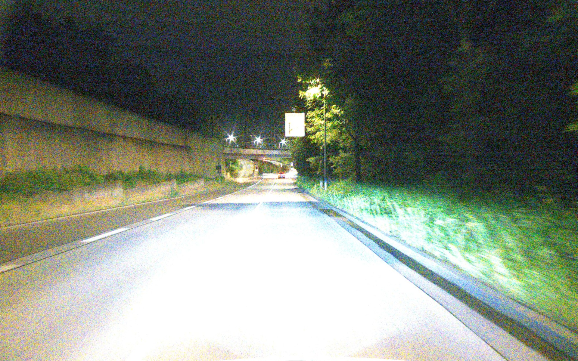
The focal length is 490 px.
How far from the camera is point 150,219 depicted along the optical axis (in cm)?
1776

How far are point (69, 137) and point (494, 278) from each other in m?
25.8

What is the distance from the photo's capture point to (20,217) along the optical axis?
15773 millimetres

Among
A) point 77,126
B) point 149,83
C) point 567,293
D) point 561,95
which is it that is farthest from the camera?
point 149,83

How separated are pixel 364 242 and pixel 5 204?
1198 cm

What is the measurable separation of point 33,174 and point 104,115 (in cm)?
1350

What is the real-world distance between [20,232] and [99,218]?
14.9ft

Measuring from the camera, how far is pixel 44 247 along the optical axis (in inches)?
423

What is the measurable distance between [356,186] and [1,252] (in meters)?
23.3

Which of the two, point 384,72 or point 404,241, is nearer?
point 404,241

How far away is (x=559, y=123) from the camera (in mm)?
9133

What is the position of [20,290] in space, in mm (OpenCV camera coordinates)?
(-3704, 1456, 6599)

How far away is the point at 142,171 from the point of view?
37573mm

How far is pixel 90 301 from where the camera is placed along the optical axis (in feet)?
19.8

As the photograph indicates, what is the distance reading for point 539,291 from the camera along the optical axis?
5.36m

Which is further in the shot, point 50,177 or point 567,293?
point 50,177

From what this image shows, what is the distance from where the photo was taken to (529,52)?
8056 millimetres

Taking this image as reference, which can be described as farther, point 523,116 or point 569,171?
point 523,116

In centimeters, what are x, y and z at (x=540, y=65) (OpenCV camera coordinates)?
(433, -187, 854)

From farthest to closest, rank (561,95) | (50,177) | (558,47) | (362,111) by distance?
(50,177) > (362,111) > (561,95) > (558,47)

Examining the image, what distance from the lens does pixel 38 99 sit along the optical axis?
941 inches

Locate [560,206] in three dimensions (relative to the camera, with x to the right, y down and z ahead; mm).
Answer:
(4952, 514, 9020)

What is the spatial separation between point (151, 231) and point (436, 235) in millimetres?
7728
